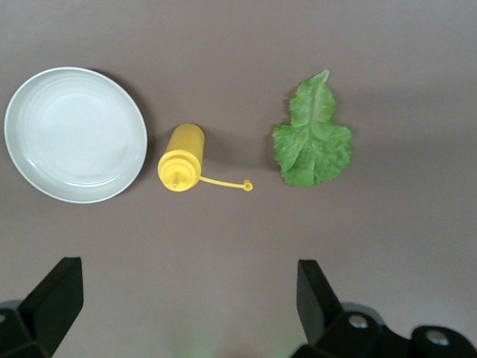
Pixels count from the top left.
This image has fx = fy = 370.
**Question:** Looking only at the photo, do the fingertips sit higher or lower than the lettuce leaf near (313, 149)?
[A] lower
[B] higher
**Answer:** A

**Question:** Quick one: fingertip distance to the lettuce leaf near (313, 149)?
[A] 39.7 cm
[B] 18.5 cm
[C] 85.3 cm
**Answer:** A

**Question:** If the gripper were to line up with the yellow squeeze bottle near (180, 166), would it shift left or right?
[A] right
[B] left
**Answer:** B

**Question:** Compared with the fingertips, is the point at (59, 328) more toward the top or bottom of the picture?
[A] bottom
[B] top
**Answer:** A

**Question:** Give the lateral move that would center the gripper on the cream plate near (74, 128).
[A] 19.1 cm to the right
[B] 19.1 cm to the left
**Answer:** B

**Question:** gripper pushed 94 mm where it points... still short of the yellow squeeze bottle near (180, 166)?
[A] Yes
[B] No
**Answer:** A

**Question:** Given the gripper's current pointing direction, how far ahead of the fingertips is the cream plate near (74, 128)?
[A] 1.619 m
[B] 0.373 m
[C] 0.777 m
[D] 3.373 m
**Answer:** B

